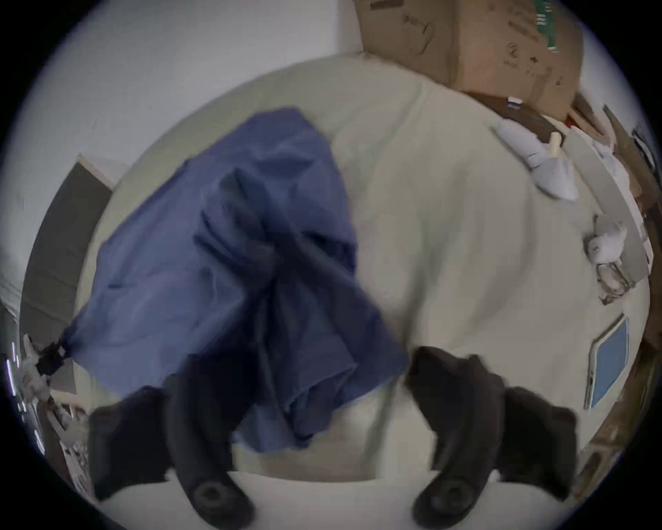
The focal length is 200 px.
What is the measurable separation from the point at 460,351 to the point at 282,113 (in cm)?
35.9

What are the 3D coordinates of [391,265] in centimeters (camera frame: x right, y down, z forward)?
(3.9, 0.0, 12.4)

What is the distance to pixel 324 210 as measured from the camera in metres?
0.174

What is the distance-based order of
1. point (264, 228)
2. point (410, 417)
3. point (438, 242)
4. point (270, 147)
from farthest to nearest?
point (270, 147)
point (264, 228)
point (438, 242)
point (410, 417)

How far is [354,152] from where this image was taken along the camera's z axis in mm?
171

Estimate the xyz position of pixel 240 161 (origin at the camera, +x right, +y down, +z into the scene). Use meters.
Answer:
(-0.114, -0.131, 0.207)

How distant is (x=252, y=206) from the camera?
18.8 cm

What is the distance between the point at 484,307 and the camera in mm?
100

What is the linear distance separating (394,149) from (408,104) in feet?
0.417

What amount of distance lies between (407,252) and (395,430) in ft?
0.376

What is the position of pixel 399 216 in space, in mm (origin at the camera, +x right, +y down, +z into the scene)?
(51, -36, 136)

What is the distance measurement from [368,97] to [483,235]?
0.263 m

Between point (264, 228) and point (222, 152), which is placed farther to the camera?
point (222, 152)

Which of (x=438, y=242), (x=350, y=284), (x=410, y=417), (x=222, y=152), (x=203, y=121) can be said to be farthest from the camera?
(x=203, y=121)

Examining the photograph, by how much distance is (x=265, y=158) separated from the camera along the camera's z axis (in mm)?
200

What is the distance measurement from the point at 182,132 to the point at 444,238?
0.731m

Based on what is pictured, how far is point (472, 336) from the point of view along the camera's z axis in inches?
3.79

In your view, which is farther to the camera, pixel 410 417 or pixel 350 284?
pixel 350 284

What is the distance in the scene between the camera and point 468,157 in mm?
147

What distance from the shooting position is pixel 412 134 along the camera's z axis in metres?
0.170

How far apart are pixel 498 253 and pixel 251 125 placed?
352mm

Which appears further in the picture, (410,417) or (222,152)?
(222,152)

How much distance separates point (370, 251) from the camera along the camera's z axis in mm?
130
